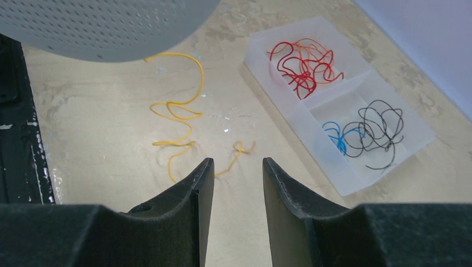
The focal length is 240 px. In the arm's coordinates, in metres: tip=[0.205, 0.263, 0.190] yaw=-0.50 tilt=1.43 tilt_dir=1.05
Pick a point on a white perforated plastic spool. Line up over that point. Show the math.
White perforated plastic spool: pixel (112, 30)
Where the gripper would land: (213, 220)
Gap right in the image ≈ -0.073 m
Gap up in the image ≈ 0.047 m
Image right, in the arm's axes = (cos(yaw), sin(yaw)) = (cos(-0.50), sin(-0.50)) = (0.878, -0.479)
Image up, in the arm's axes = (-sin(yaw), cos(yaw)) = (0.479, 0.878)
Move = gap right × image right + gap up × image up = -0.073 × (0.878, -0.479) + 0.047 × (0.479, 0.878) = (-0.042, 0.076) m
Goal = tip + move = (0.205, 0.263) + (-0.042, 0.076) = (0.163, 0.339) m
Length of the move = √((-0.042)² + 0.076²) = 0.087 m
Lined up to begin with (within 0.02 m)? 0.087 ≥ 0.02, so no
